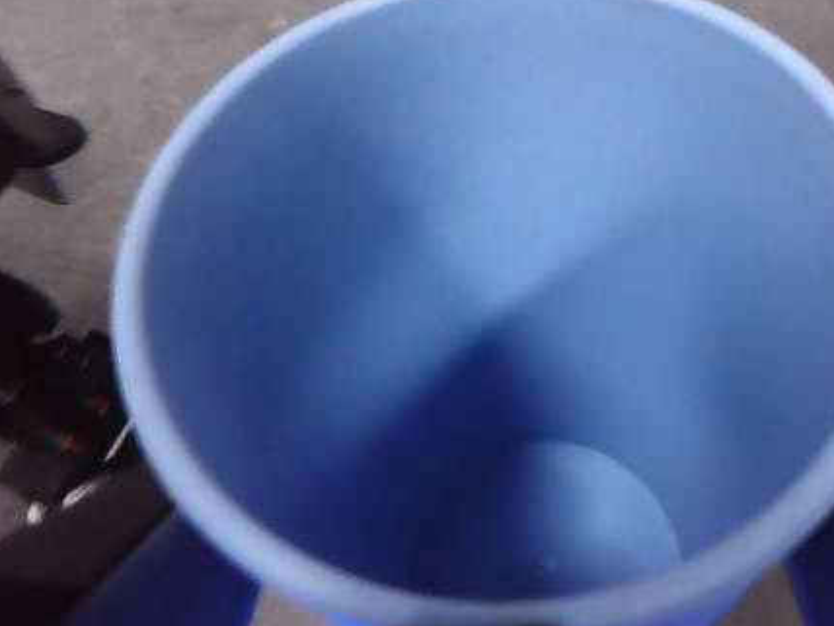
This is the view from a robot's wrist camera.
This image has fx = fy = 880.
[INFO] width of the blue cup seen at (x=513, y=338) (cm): 7.1
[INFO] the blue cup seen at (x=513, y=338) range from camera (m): 0.148
